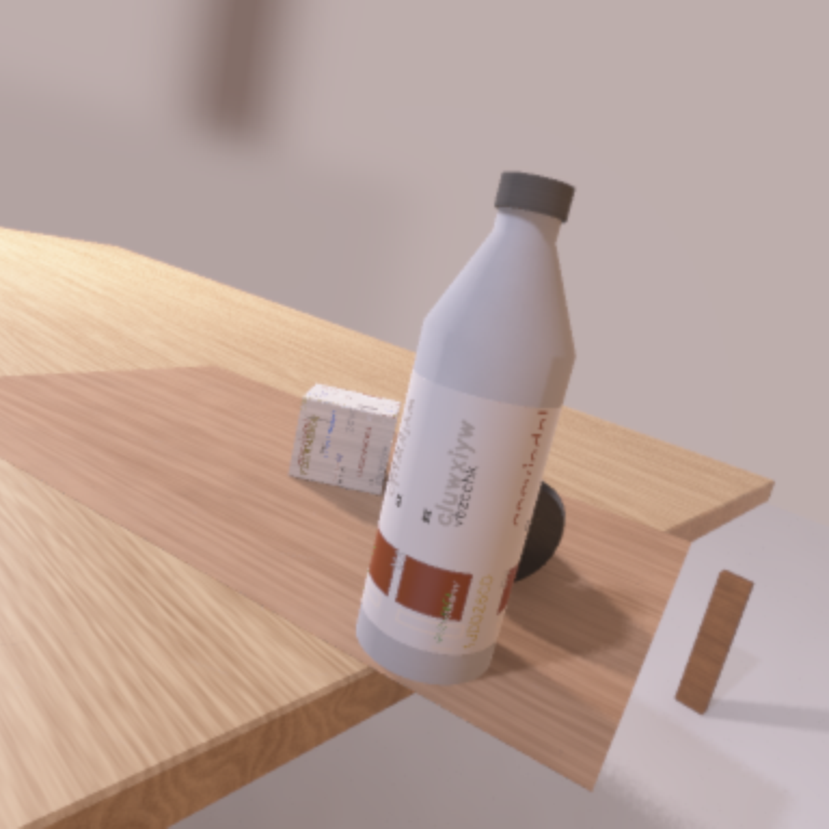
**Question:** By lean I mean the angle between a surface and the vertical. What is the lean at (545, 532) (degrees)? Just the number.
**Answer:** 0

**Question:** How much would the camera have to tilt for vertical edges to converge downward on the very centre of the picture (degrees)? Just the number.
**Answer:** 77

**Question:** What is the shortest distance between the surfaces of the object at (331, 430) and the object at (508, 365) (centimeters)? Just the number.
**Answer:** 14

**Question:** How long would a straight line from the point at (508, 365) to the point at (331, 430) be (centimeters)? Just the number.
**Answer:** 24

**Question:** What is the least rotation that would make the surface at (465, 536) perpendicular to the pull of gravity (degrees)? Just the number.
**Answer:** 90

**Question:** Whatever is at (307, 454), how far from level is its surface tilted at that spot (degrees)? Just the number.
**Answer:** 90

